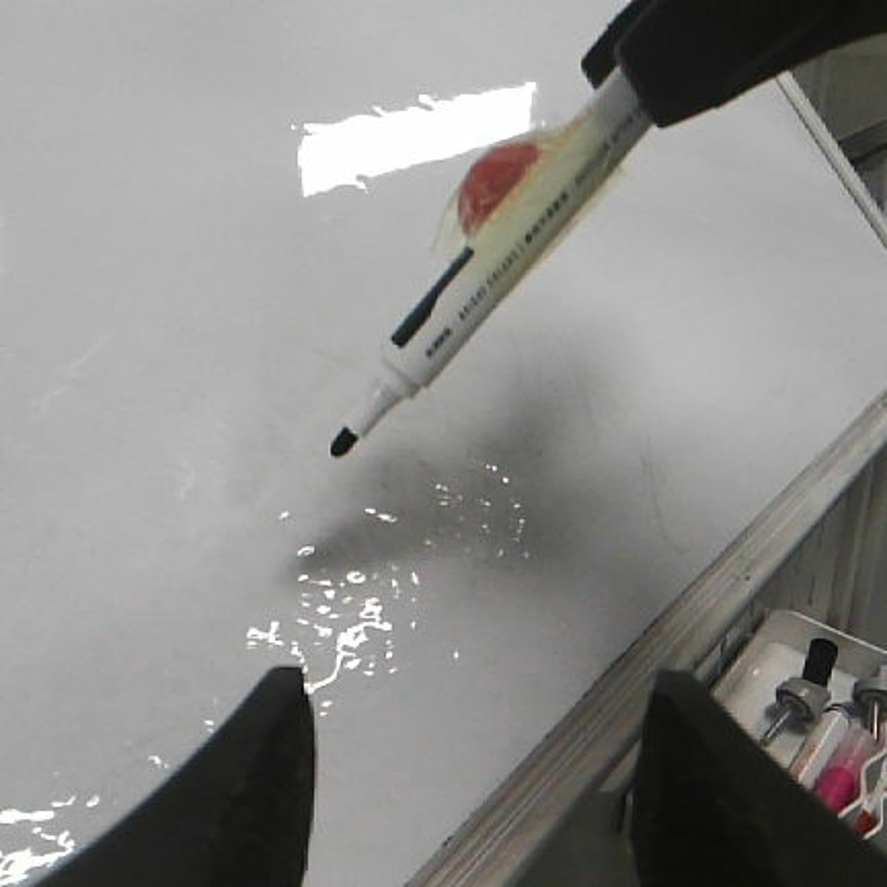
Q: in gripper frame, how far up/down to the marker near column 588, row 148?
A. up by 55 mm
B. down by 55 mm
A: A
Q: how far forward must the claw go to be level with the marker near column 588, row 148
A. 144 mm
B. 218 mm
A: A
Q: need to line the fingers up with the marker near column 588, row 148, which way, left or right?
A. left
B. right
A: B
